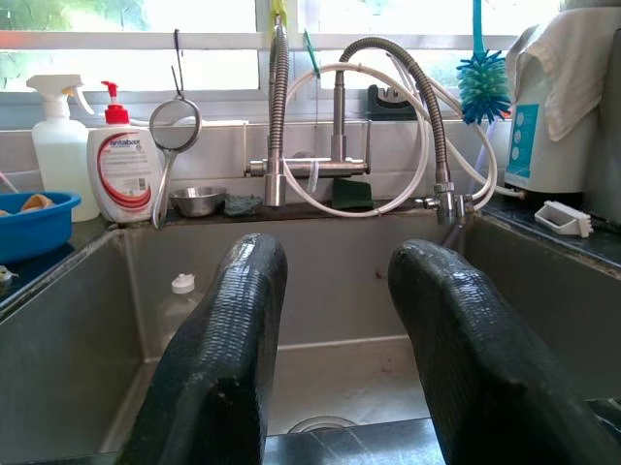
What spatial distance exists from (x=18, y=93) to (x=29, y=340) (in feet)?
1.578

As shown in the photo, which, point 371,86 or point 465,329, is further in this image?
point 371,86

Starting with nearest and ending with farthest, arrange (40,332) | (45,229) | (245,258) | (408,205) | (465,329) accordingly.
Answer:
(465,329), (245,258), (40,332), (45,229), (408,205)

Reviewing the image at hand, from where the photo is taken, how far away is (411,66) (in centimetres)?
48.4

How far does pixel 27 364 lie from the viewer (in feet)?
1.064

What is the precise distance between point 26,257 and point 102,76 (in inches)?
14.16

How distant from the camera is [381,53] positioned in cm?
58.8

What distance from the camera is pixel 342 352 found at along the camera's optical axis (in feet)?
2.072

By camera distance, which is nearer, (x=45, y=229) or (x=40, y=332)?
(x=40, y=332)

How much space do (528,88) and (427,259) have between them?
57.9cm

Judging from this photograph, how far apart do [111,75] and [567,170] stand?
693 millimetres

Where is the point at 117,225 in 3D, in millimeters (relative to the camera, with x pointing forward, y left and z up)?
(545, 268, 6)

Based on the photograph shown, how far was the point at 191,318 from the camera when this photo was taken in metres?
0.065

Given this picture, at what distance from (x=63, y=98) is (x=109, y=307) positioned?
29.1cm

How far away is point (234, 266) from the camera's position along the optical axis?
0.079m

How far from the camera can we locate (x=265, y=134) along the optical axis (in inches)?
23.64

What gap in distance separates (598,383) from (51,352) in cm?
51.0

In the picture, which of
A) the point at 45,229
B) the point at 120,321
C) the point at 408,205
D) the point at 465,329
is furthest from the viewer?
the point at 408,205

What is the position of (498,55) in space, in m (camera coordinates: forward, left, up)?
(0.476, -0.225, 0.211)

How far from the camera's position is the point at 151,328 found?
0.587m

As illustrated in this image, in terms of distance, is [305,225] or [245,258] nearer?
[245,258]

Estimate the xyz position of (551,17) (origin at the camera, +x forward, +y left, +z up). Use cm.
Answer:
(50.3, -30.5, 27.0)

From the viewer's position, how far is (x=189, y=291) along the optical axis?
0.512 m
